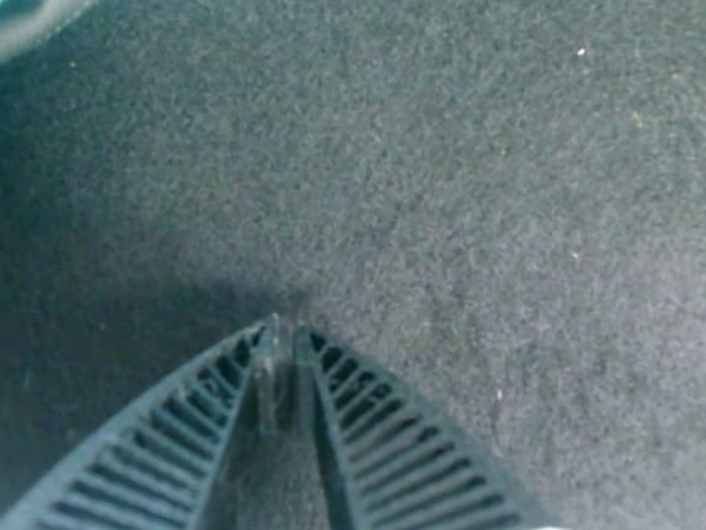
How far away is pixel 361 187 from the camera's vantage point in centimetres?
15.1

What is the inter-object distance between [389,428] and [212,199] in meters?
0.070

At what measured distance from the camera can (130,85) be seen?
0.509 feet

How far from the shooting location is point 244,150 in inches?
6.02

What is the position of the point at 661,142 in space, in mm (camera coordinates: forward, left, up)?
(149, -62, 25)

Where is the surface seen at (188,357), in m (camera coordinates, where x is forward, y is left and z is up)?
(0.149, 0.034, -0.019)

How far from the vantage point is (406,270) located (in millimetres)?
149

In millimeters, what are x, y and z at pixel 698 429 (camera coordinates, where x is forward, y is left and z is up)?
(144, -65, -31)

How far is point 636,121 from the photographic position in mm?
150

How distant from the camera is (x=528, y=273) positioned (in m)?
0.148

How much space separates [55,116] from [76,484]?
0.093 m

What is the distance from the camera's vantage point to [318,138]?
152 millimetres

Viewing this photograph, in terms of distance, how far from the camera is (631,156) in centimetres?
14.9

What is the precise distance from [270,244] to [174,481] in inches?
2.56

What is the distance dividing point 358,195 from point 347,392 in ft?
0.167

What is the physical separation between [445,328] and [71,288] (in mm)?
78

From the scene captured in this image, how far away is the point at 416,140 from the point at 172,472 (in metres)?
0.086

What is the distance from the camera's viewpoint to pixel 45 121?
0.155m
